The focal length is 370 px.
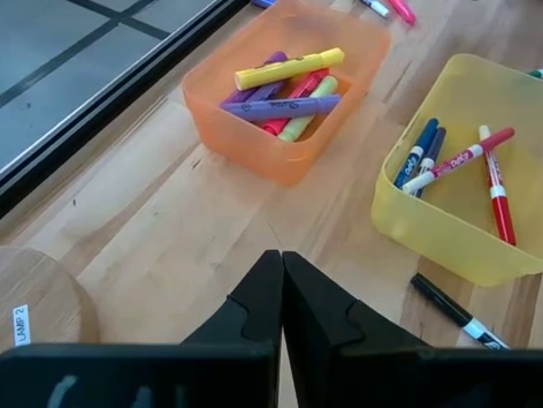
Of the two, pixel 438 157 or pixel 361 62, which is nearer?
pixel 438 157

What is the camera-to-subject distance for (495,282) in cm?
28.0

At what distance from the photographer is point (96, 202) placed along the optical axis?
0.323m

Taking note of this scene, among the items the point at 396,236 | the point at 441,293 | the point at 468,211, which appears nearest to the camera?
the point at 441,293

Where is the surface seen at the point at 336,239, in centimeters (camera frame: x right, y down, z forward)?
(5.4, 2.9, 31.4)

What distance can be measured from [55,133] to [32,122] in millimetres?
1536

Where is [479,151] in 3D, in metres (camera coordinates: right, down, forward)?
(0.183, -0.046, 0.338)

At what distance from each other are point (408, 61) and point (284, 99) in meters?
0.193

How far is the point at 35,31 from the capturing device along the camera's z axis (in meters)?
1.970

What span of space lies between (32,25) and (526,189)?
2.473m

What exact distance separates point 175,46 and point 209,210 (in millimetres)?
225

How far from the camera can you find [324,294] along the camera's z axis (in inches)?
3.07

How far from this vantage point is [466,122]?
0.389m

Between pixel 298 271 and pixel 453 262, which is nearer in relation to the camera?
pixel 298 271

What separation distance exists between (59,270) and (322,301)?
0.239 meters

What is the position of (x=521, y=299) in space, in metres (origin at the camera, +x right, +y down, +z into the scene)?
(0.191, 0.073, 0.292)

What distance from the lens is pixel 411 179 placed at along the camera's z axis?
34.3cm

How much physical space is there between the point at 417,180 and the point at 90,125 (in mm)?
312

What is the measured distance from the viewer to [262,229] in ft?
1.036

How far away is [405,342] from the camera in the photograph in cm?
6.0

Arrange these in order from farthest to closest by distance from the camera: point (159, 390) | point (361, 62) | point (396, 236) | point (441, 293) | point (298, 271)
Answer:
point (361, 62) → point (396, 236) → point (441, 293) → point (298, 271) → point (159, 390)

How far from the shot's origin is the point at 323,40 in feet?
1.346

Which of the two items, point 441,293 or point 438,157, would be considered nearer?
point 441,293
